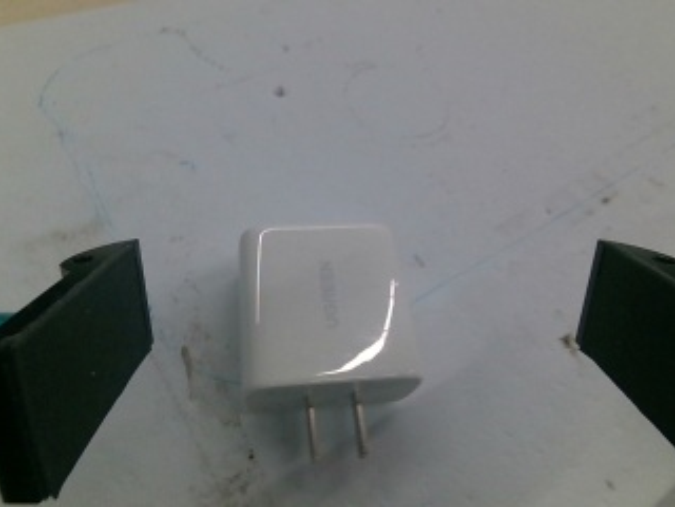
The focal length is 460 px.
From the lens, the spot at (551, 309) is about 16.6cm away.
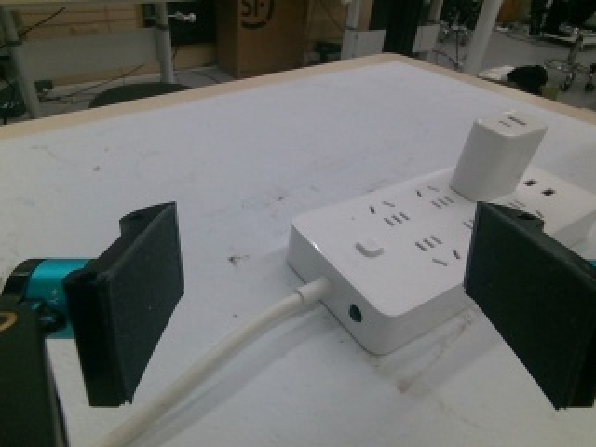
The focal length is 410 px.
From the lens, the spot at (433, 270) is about 21.1cm away.
